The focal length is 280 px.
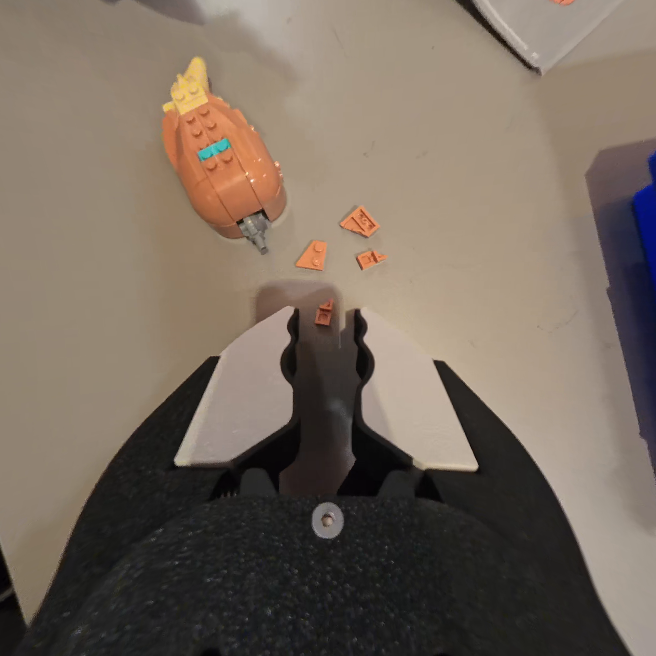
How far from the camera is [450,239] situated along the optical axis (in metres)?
0.156

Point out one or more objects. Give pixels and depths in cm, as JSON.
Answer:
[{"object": "table", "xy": [461, 177], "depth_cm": 15.7}, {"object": "orange-brown model", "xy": [220, 170], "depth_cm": 12.9}]

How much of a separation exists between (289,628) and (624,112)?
26.5 centimetres

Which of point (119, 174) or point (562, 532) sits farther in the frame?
point (119, 174)

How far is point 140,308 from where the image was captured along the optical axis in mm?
160

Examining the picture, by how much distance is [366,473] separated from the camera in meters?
0.149

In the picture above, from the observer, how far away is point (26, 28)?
6.80 inches

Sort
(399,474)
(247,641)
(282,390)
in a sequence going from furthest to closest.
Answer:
(282,390) → (399,474) → (247,641)

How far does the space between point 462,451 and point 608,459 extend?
0.472 feet

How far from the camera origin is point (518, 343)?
150 mm

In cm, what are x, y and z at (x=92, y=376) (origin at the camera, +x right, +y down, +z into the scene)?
(-13.5, 2.8, 15.8)

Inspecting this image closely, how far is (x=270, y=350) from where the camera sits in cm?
9.7

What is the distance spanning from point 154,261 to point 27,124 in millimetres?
120

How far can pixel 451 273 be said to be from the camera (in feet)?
0.507

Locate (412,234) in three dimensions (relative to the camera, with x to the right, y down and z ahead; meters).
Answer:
(0.048, -0.053, 0.157)

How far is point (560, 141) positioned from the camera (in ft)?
0.512

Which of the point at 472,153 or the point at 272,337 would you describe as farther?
the point at 472,153

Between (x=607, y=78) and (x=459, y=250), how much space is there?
0.428ft
